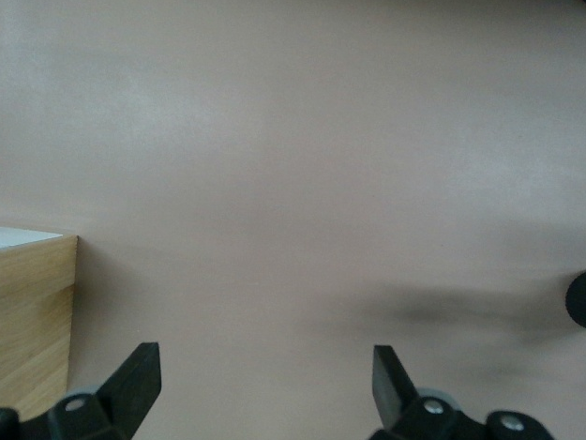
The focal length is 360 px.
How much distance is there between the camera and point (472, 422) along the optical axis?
104 millimetres

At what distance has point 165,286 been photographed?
21.68 inches

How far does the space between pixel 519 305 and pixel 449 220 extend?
0.176 metres

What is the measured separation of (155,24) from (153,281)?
0.375 m

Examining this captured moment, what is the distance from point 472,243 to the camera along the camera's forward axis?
0.545 m

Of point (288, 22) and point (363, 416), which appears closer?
point (288, 22)

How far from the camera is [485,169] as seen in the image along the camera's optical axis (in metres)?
0.535

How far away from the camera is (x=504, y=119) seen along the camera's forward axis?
52.8 cm

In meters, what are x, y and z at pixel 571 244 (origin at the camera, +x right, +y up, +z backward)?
(0.424, -0.037, -0.545)

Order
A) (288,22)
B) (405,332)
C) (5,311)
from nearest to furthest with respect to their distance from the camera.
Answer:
(5,311)
(288,22)
(405,332)

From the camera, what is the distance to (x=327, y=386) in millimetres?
566

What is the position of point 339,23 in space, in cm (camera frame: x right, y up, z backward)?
(6.7, 28.0, -51.6)

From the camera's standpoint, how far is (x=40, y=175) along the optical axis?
1.756 ft

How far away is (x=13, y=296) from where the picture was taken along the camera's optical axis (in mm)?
430

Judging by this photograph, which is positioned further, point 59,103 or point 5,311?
point 59,103

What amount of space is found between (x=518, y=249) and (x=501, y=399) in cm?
24.1

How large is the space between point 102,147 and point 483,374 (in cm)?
67.8

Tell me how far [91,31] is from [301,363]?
580 millimetres

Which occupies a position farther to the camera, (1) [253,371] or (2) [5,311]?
(1) [253,371]

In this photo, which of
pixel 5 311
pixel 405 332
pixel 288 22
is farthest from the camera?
pixel 405 332

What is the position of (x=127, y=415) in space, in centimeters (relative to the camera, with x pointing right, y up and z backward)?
(-5.5, -6.5, -12.0)

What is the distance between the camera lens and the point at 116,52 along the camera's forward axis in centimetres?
51.9

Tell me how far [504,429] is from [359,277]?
0.459m
